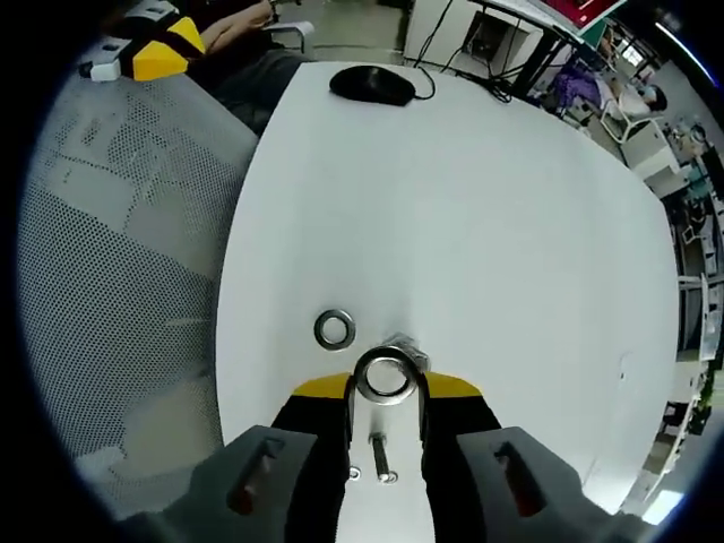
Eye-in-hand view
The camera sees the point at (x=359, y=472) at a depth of 176 mm.
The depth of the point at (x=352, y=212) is 225 mm.
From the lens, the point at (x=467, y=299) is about 219 mm away.
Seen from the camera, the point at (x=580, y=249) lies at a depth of 245 mm.
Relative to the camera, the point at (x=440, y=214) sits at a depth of 232 mm.
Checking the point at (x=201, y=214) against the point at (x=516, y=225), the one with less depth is the point at (x=201, y=214).
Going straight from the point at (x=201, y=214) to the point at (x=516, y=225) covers 348 mm.
